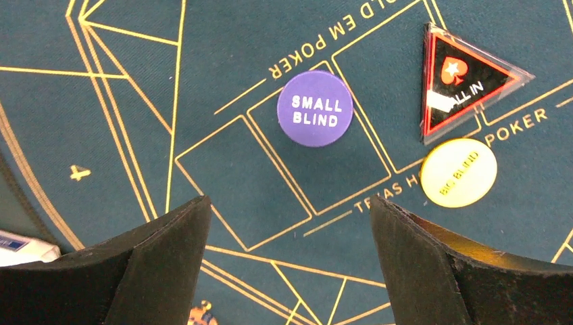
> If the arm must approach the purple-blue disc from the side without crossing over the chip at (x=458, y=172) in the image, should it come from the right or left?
left
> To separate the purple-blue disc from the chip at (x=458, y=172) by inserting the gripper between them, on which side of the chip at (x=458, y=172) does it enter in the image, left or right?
left
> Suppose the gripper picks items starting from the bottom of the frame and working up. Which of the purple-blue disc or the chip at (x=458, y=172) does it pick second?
the purple-blue disc
